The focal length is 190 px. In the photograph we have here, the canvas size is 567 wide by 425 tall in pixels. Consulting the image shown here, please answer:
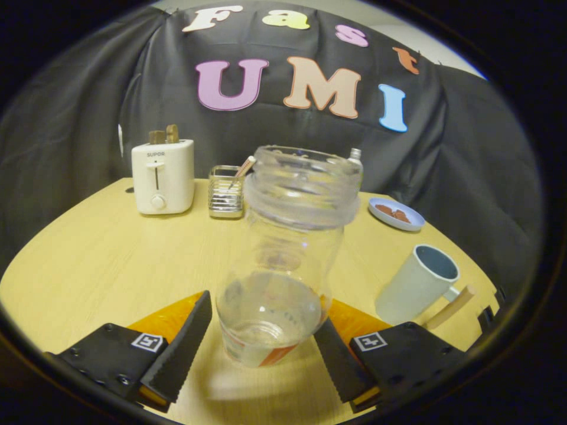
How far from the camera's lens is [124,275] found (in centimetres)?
18.7

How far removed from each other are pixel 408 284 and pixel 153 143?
1.661 ft

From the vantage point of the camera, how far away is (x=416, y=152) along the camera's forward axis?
824 millimetres

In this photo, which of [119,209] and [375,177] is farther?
[375,177]

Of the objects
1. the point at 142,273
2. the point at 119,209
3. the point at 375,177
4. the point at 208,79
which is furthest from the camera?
the point at 375,177

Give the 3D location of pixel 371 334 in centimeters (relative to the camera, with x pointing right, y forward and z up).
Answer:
(4.6, 7.0, -6.8)

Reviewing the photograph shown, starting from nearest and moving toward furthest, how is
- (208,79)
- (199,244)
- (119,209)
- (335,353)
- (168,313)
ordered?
(335,353), (168,313), (199,244), (119,209), (208,79)

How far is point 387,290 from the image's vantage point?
20.1 cm

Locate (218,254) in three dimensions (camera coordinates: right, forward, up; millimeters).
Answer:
(-101, 283, -76)

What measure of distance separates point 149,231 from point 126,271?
0.118 metres

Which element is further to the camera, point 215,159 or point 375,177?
point 375,177

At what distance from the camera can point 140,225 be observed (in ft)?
0.998

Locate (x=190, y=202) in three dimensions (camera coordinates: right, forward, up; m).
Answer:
(-0.201, 0.386, 0.028)

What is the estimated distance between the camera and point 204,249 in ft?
0.944

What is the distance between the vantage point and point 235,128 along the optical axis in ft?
2.224

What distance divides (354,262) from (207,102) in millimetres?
788

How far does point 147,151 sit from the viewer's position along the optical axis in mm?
271

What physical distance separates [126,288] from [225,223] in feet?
0.790

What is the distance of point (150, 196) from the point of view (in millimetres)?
312

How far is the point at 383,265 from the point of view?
12.16 inches

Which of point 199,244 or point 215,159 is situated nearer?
point 199,244

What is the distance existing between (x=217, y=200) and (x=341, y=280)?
28.5 cm

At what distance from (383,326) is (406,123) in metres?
1.091
